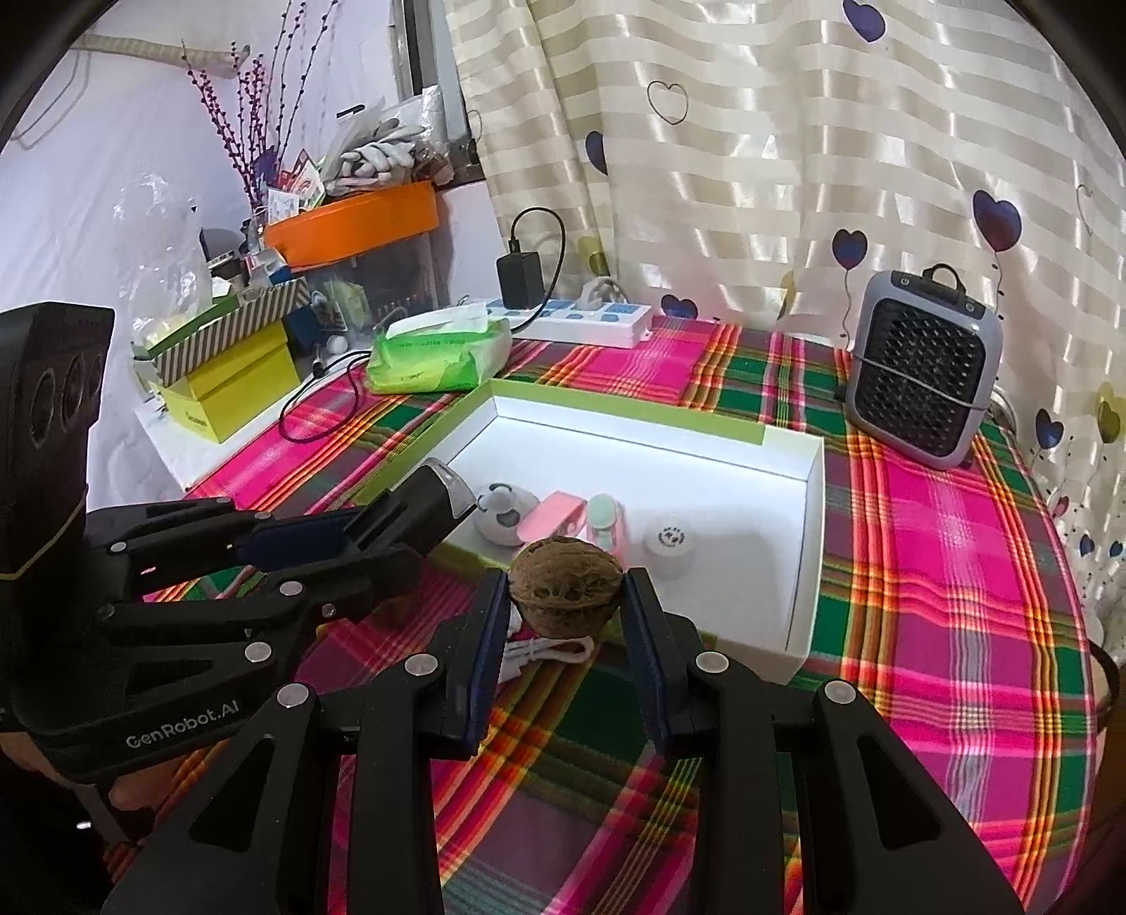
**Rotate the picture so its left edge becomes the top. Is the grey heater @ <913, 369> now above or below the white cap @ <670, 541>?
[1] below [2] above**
1

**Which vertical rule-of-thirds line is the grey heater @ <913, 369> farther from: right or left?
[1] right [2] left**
2

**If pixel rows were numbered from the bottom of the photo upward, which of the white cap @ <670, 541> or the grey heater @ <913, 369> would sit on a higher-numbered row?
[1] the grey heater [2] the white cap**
1

